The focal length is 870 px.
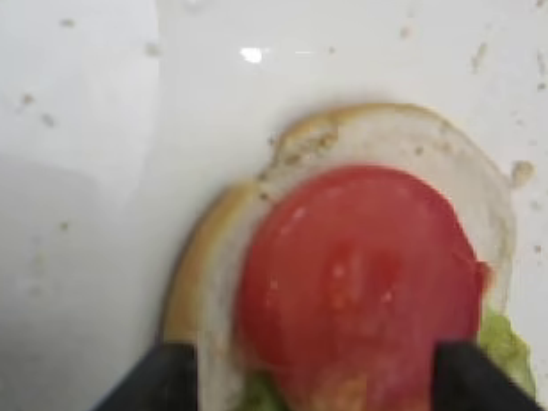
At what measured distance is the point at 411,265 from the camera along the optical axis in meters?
0.158

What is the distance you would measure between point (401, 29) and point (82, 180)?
0.074m

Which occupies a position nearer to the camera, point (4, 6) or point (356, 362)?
point (4, 6)

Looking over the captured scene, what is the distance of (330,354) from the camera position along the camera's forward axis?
15.2 cm

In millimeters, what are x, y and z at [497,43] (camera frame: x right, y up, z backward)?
(50, 37, -195)

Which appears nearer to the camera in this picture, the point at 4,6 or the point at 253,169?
the point at 4,6

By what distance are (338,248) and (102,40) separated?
0.052 meters

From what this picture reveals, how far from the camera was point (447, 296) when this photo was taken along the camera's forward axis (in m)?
0.165

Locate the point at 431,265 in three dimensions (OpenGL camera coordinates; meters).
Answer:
(0.029, -0.011, -0.161)

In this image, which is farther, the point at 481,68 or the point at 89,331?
the point at 481,68

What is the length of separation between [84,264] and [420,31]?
3.32 inches

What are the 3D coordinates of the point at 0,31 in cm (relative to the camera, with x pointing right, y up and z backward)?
(-3.9, 2.5, -12.6)

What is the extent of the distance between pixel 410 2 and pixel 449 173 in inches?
1.40

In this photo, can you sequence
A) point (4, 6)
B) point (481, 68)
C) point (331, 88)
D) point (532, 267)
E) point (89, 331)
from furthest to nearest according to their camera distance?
point (532, 267)
point (481, 68)
point (331, 88)
point (89, 331)
point (4, 6)

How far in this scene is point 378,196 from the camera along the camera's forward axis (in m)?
0.154

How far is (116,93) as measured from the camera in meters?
0.140

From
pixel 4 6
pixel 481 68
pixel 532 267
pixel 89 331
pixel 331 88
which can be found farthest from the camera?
pixel 532 267

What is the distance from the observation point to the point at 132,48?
0.140 m

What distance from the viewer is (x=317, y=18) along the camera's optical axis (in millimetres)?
161

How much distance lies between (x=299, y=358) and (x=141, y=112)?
49 millimetres

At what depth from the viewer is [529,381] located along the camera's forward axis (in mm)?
193

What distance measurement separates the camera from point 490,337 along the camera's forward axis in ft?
0.601
